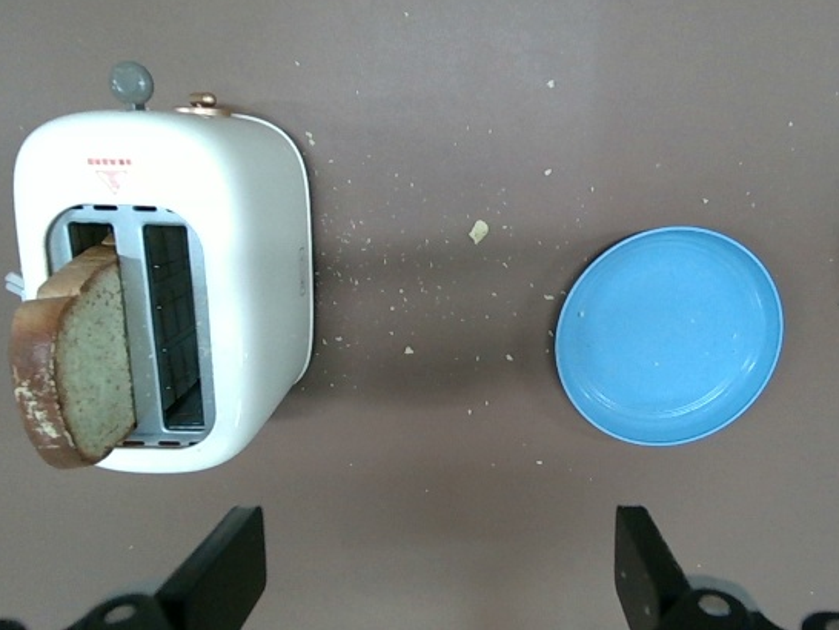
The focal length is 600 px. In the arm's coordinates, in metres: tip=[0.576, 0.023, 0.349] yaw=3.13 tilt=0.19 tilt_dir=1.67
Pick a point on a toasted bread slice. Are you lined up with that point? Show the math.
Toasted bread slice: at (69, 355)
Going straight down, the gripper lands at: (457, 252)
Gap right in the image ≈ -0.192 m
Gap up in the image ≈ -0.001 m
Image right, in the arm's axes = (cos(yaw), sin(yaw)) = (cos(3.13), sin(3.13)) = (-1.000, 0.012)
Image up, in the arm's axes = (-sin(yaw), cos(yaw)) = (-0.012, -1.000)
Move = gap right × image right + gap up × image up = -0.192 × (-1.000, 0.012) + (-0.001) × (-0.012, -1.000) = (0.192, -0.001) m
Goal = tip + move = (0.576, 0.023) + (0.192, -0.001) = (0.768, 0.022) m
Distance to move = √(0.192² + (-0.001)²) = 0.192 m
Lined up (within 0.02 m)? 0.192 ≥ 0.02, so no
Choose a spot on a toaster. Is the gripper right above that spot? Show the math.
Toaster: at (195, 188)
Going straight down, the gripper lands at: (457, 252)
Gap right in the image ≈ -0.141 m
Gap up in the image ≈ 0.075 m
Image right, in the arm's axes = (cos(yaw), sin(yaw)) = (cos(3.13), sin(3.13)) = (-1.000, 0.012)
Image up, in the arm's axes = (-sin(yaw), cos(yaw)) = (-0.012, -1.000)
Move = gap right × image right + gap up × image up = -0.141 × (-1.000, 0.012) + 0.075 × (-0.012, -1.000) = (0.140, -0.077) m
Goal = tip + move = (0.576, 0.023) + (0.140, -0.077) = (0.716, -0.054) m
Distance to move = √(0.140² + (-0.077)²) = 0.160 m
Lined up (within 0.02 m)? 0.160 ≥ 0.02, so no
